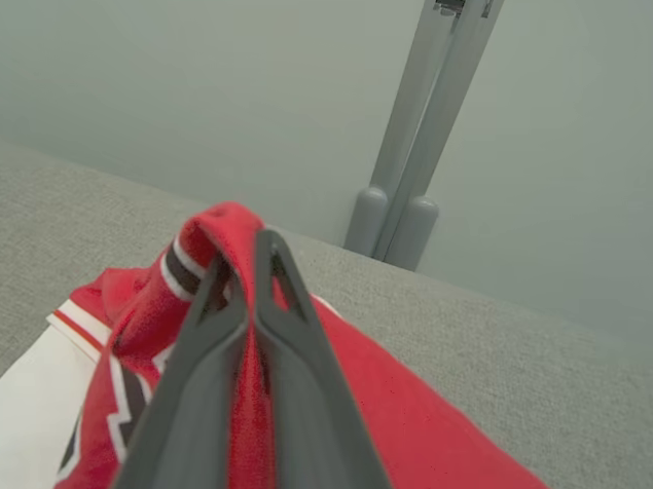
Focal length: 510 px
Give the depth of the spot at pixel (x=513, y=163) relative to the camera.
about 23.4in

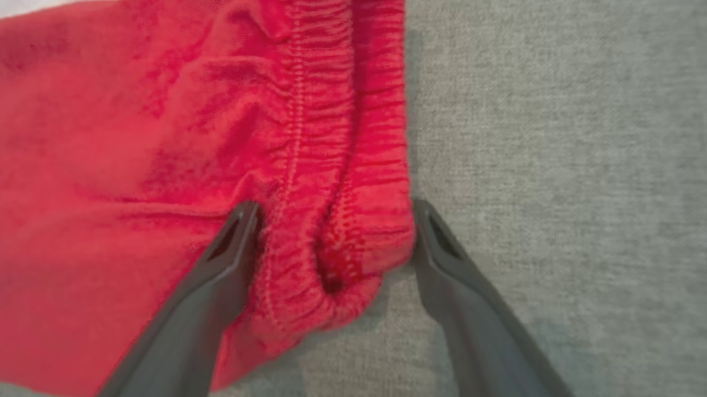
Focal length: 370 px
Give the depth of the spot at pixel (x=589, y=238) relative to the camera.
about 3.5in

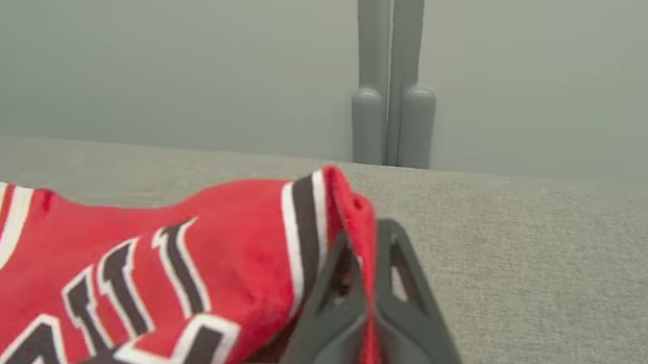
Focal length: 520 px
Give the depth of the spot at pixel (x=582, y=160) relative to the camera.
about 24.5in

